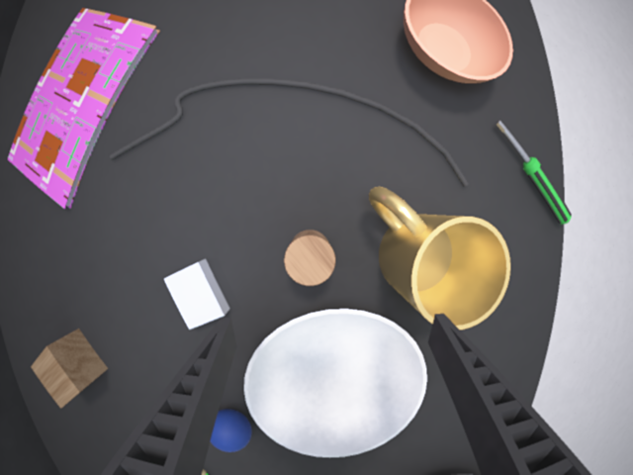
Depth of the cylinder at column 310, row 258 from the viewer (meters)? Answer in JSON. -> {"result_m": 0.189}
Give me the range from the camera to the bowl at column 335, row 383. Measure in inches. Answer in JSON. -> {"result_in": 9.9}
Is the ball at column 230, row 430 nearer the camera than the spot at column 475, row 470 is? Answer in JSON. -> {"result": true}
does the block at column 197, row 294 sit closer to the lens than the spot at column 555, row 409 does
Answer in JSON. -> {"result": true}
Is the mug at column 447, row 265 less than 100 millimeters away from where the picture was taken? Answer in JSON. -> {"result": false}
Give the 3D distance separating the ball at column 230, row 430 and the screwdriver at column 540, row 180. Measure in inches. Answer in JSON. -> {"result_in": 14.1}
